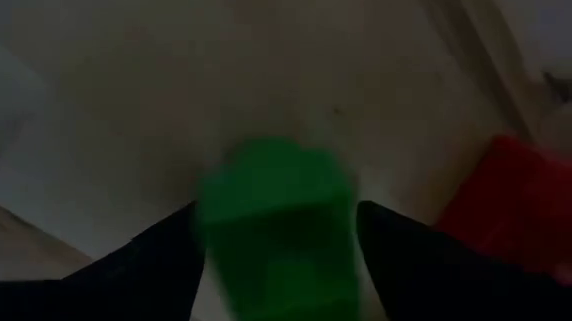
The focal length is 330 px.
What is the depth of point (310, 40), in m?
0.086
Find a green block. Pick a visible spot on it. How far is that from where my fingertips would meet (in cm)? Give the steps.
Where the fingertips would meet: pixel (287, 214), depth ≈ 10.9 cm
Green block: pixel (277, 197), depth ≈ 9.4 cm
Forward = object depth − fingertip depth = 9.4 − 10.9 = -1.5 cm
Right of the fingertips ≈ -0.4 cm
Down from the fingertips ≈ -0.7 cm
Straight-line distance = √(forward² + right² + down²) = √((-1.5)² + (-0.4)² + (-0.7)²) = 1.7 cm
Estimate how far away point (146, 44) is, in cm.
8.3
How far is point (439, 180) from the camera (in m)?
0.111
